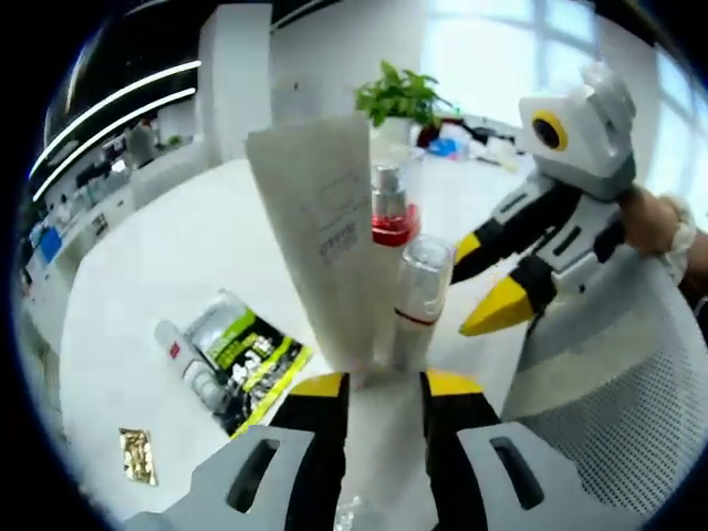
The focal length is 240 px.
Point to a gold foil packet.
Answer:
[137,454]

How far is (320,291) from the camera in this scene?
9.2 centimetres

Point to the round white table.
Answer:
[166, 254]

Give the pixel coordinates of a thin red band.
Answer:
(415, 318)

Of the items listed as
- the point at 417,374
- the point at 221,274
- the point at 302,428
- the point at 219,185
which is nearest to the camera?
the point at 302,428

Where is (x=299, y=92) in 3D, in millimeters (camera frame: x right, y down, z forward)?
(-984, -2298, 2222)

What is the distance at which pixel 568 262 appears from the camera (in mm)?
97

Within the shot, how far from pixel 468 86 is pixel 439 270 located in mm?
2272

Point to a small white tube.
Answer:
(183, 360)

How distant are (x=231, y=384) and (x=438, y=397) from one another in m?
0.188

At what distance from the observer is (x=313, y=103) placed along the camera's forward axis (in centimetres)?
226.9

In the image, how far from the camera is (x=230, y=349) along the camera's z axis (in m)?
0.194

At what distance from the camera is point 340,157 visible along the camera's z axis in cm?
7.8

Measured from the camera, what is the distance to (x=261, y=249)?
322 millimetres

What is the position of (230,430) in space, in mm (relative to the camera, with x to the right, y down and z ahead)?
(-123, 134, 136)

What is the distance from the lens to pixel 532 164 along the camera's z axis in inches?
36.24

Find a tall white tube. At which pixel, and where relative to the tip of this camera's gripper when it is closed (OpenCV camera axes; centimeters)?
[320,238], offset (-1.7, -6.3, -4.3)

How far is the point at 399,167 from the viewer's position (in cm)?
11.0

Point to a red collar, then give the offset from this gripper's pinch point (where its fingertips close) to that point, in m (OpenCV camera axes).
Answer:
[392,216], offset (0.011, -0.081, 0.001)

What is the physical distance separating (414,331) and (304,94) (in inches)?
126.38

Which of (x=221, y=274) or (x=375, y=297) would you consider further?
(x=221, y=274)

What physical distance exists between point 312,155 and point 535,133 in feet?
0.455

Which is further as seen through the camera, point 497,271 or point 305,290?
point 497,271
